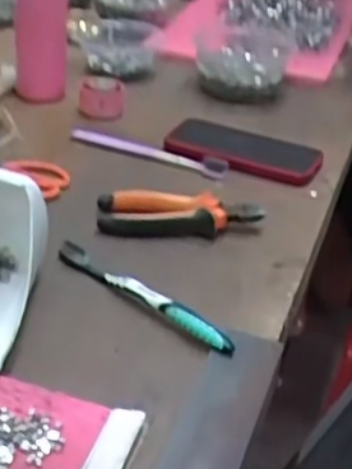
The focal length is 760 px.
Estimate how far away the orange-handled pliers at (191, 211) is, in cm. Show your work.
Edge pixels: (98, 211), (265, 215)
Physical size parallel to the image plane ≈ 15.6 cm
Size in the image = √((265 - 98)² + (215 - 211)²) = 167 px
Depth = focal length · physical size / size in the image = 760 · 15.6 / 167 = 71.0 cm
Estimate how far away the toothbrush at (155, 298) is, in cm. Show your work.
Edge pixels: (61, 247), (234, 349)
Physical size parallel to the image plane ≈ 16.1 cm
Size in the image = √((234 - 61)² + (349 - 247)²) = 201 px
Depth = focal length · physical size / size in the image = 760 · 16.1 / 201 = 60.9 cm
